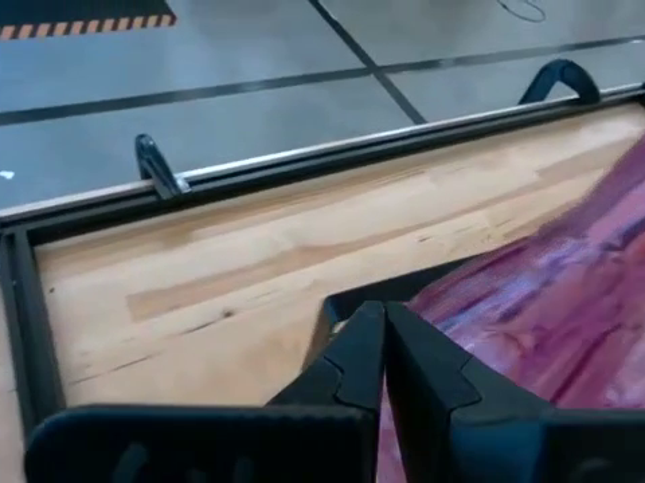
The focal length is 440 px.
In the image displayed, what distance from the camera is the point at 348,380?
6.5cm

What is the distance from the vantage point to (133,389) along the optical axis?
0.295 m

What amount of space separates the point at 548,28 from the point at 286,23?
1.942 meters

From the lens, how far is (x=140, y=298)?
336 mm

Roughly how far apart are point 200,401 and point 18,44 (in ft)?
7.080

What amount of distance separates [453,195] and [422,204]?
0.142 ft

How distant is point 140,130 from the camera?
1680 mm

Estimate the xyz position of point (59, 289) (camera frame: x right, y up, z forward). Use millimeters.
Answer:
(-193, -35, 330)

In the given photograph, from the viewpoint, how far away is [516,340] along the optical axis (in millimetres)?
123

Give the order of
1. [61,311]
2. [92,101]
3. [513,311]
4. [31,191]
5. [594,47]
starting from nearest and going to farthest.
[513,311] < [61,311] < [31,191] < [92,101] < [594,47]

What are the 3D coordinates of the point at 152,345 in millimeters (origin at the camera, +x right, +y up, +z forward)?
(-120, -74, 316)

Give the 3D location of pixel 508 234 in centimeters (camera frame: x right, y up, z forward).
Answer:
(19.5, 0.8, 44.5)

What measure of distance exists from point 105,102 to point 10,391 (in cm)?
173.0

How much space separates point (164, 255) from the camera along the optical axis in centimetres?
36.2

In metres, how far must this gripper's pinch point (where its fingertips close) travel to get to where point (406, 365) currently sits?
0.030

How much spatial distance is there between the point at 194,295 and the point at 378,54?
2309 mm

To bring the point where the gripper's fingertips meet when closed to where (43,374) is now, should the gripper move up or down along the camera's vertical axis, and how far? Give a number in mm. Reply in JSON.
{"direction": "down", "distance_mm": 62}

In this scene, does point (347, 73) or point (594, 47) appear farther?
point (594, 47)

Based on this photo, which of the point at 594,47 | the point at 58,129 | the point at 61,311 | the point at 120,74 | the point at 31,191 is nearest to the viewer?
the point at 61,311

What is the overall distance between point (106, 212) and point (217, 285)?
0.345ft

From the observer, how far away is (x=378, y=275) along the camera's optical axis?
386 mm

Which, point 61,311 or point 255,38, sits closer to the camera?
point 61,311

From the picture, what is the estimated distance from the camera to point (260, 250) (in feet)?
1.250

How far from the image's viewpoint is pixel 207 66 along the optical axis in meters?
2.010

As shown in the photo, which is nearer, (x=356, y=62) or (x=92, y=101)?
(x=92, y=101)

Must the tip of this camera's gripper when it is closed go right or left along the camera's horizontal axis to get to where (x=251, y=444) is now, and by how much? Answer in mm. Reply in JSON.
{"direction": "left", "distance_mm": 22}

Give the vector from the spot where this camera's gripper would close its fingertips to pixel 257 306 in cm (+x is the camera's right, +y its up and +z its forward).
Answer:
(-6.8, -3.2, 23.9)
